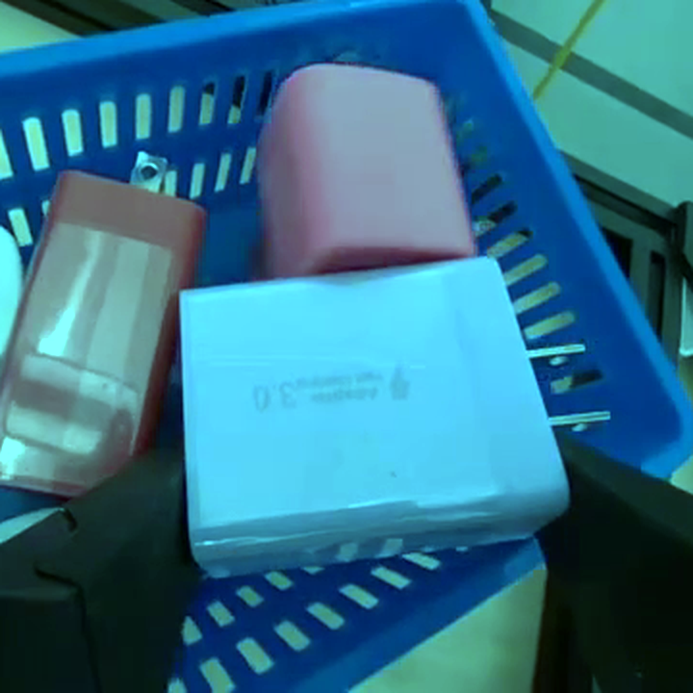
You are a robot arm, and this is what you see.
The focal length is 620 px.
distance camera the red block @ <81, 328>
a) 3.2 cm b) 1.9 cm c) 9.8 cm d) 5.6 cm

c)

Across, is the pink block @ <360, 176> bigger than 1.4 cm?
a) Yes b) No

a)

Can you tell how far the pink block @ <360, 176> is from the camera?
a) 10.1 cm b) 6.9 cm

a)

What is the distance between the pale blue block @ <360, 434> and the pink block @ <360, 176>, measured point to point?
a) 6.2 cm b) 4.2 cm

b)

